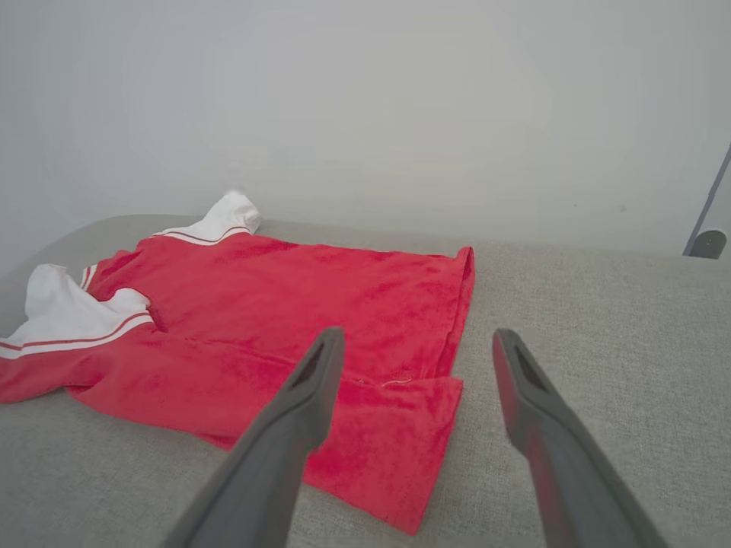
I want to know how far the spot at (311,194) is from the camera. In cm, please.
69.3 centimeters.

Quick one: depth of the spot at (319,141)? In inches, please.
It's roughly 24.3 inches from the lens.

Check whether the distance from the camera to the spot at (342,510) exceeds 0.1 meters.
yes

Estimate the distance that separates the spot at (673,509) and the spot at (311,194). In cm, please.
The distance is about 63.7 centimeters.

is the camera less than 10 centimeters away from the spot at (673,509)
no

